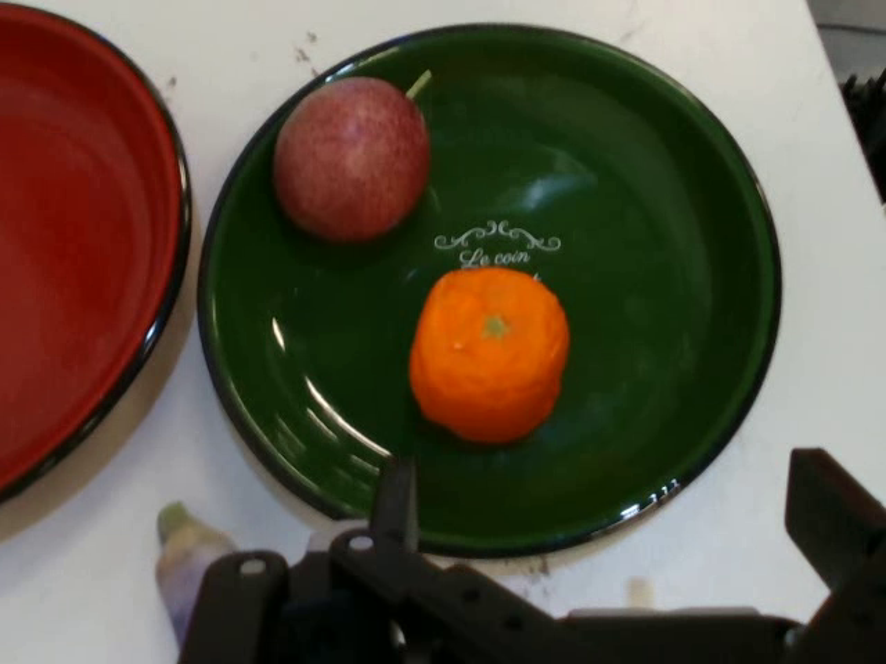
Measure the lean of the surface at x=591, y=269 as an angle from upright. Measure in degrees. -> roughly 89 deg
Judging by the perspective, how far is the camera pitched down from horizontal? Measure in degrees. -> roughly 70 deg
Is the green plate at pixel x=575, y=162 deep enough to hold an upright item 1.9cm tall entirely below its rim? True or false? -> true
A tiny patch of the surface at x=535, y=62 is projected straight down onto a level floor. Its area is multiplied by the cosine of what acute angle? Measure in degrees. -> roughly 51 deg
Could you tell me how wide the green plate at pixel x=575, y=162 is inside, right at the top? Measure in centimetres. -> roughly 21.3cm
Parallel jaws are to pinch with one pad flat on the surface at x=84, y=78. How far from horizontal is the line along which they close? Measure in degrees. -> roughly 37 deg
